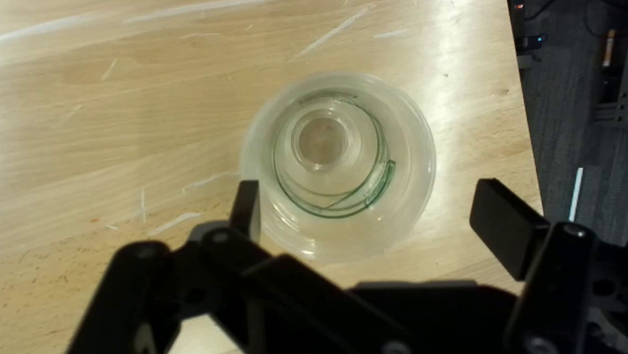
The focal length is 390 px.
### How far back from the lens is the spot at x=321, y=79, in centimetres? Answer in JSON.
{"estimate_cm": 30.6}

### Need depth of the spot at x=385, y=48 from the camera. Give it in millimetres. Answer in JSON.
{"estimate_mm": 318}

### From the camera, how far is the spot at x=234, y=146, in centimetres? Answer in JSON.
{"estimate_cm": 30.7}

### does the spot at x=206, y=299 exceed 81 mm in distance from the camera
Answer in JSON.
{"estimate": true}

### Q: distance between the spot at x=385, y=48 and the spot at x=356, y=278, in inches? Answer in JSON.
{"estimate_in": 7.7}

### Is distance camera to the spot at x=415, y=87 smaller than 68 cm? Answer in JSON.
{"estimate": true}

